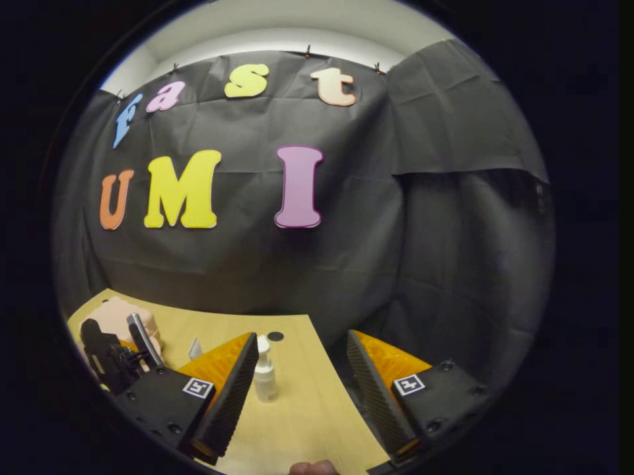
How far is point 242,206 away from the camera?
2.481ft

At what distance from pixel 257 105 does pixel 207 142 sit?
266 mm

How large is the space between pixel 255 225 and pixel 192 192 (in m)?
0.294

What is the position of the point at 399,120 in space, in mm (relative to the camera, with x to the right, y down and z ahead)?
(408, -648, 854)

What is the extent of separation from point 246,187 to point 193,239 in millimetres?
302

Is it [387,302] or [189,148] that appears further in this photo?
[387,302]

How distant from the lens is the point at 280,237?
0.800 m

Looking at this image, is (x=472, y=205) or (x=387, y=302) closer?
(x=472, y=205)

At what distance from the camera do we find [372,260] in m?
0.898

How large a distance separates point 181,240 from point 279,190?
434mm

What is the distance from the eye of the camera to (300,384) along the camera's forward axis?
438mm

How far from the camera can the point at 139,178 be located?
0.637m

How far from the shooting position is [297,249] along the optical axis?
2.694 feet

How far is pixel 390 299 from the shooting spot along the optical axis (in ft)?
3.130

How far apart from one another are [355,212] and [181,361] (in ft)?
2.829

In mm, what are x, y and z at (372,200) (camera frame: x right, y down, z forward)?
(231, -179, 877)

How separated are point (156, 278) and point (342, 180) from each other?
886mm

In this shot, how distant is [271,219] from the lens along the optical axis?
78.3 centimetres

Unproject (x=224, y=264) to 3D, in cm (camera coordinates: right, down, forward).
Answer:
(-34.9, 11.2, 76.0)

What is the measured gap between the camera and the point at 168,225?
70.8cm
